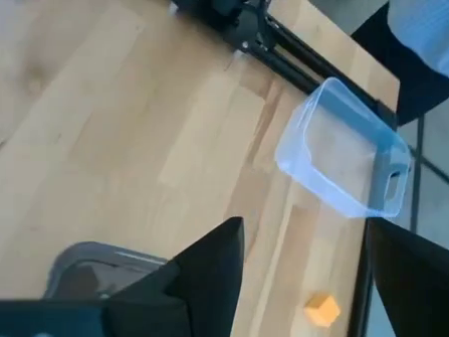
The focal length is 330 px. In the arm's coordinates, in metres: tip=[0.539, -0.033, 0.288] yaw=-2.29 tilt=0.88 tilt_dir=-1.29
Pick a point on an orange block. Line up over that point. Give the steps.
Orange block: pixel (321, 308)
Where the gripper would land: (128, 276)
Offset right in the image ≈ 0.245 m
Offset up in the image ≈ -0.034 m
Image right, in the arm's axes = (cos(yaw), sin(yaw)) = (cos(-2.29), sin(-2.29)) = (-0.659, -0.752)
Image up, in the arm's axes = (-sin(yaw), cos(yaw)) = (0.752, -0.659)
Move = offset right × image right + offset up × image up = 0.245 × (-0.659, -0.752) + (-0.034) × (0.752, -0.659) = (-0.187, -0.162) m
Target = tip + move = (0.539, -0.033) + (-0.187, -0.162) = (0.352, -0.195) m
Distance to move = √((-0.187)² + (-0.162)²) = 0.247 m
Lined up before the move (within 0.02 m)? 0.247 ≥ 0.02, so no
